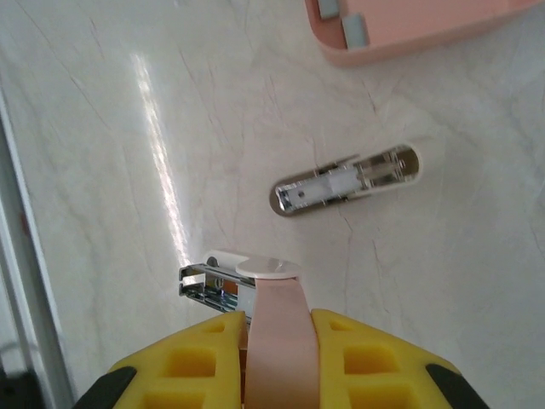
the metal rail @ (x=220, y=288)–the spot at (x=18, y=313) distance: 10 in
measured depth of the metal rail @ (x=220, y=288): 5 in
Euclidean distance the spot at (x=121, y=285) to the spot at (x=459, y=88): 11 in
